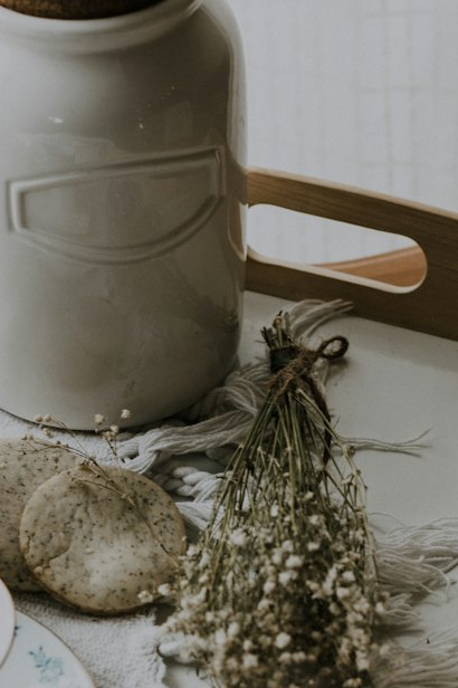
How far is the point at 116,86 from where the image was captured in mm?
849

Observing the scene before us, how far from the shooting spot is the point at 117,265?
901 mm

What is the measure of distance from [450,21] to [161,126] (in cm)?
81

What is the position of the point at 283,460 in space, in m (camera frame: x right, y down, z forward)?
(0.03, 0.07, 0.91)

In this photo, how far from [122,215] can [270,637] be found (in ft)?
0.80

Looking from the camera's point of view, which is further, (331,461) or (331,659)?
(331,461)

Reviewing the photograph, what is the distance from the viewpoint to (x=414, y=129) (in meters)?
1.66

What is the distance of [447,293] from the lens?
1074mm

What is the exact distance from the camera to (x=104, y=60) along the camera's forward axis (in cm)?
85

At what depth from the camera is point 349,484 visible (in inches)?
34.8

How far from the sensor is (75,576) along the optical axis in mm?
858

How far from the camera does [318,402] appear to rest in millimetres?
975

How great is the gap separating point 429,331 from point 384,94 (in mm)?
592

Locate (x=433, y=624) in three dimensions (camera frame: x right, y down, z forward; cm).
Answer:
(11, 15, 87)

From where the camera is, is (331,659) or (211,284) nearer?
(331,659)

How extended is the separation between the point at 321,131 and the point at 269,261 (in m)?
0.56

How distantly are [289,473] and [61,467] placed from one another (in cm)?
13

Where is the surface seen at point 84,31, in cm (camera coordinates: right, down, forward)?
(-7, -16, 84)

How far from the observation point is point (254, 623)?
0.79 metres

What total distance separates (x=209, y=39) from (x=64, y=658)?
13.1 inches
